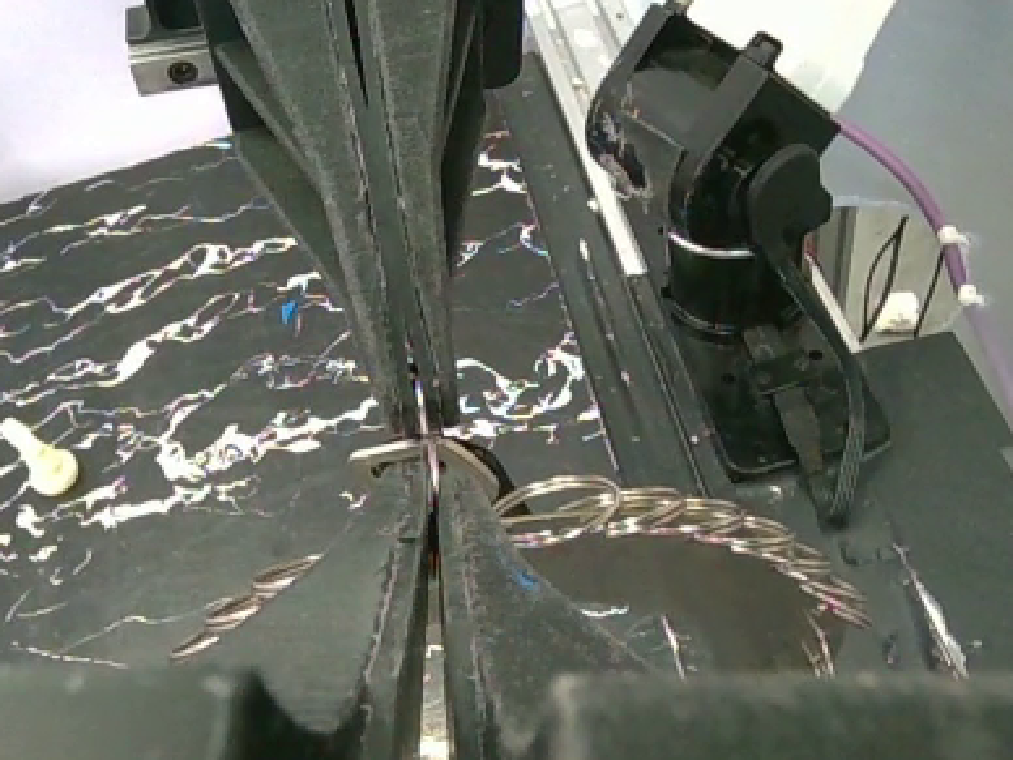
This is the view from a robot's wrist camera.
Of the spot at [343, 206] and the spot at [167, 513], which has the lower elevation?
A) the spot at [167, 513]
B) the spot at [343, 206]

A

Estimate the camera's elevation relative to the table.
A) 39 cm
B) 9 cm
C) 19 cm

A

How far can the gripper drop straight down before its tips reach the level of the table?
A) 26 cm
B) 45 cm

A

